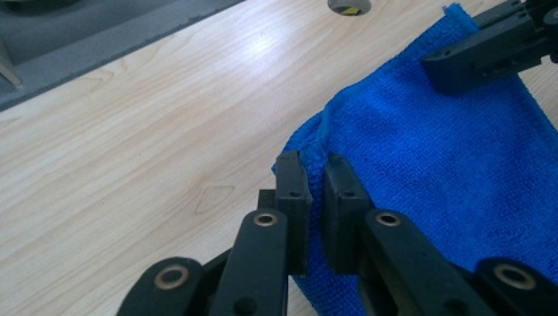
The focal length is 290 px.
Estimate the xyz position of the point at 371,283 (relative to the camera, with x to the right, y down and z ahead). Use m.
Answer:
(0.021, 0.029, 0.065)

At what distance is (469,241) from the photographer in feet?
0.422

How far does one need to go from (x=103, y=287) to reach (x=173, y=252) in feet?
0.140

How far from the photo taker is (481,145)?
5.71 inches

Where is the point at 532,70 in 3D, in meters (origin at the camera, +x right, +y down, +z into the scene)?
(0.230, -0.080, 0.258)

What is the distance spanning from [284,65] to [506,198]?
19.8cm

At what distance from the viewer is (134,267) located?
0.565 ft

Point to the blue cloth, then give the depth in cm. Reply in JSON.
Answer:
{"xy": [423, 173], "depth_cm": 12.4}

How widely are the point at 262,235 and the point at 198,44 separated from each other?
271mm

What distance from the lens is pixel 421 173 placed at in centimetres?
12.4

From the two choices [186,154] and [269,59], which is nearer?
[186,154]

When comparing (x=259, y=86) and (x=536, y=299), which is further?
(x=259, y=86)

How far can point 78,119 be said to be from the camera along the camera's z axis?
23.7 cm

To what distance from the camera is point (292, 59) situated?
272mm

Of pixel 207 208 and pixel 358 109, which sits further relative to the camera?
pixel 207 208

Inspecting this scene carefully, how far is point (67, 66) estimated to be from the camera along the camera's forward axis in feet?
3.783

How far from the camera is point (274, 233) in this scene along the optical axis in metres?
0.064
